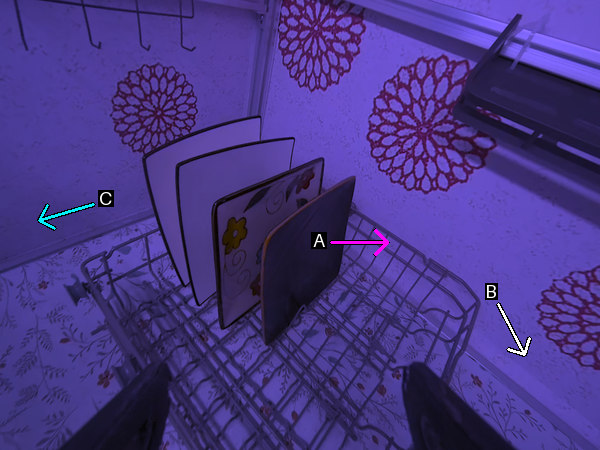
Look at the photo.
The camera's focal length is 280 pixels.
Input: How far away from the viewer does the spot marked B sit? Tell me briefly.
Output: About 51.0 cm.
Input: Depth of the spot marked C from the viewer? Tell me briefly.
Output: 47.5 cm.
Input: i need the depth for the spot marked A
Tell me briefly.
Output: I'd estimate 58.8 cm.
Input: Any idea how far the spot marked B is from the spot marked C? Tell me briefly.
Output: It comes to 88.6 cm.
